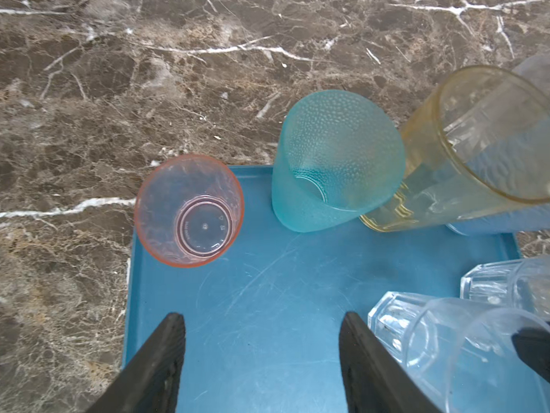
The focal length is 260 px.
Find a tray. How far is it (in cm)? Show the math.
Position in the image: (262, 304)
Endpoints: (129, 290), (458, 290)
Apparent size = 458 - 129 = 329 px
Real size ~ 31.1 cm
Distance from the camera = focal length * real size / apparent size = 260 * 31.1 / 329 = 24.6 cm
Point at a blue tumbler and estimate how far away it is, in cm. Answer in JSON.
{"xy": [337, 123], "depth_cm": 18.9}
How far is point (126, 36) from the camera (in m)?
0.311
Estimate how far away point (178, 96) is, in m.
0.295
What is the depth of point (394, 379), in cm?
6.5
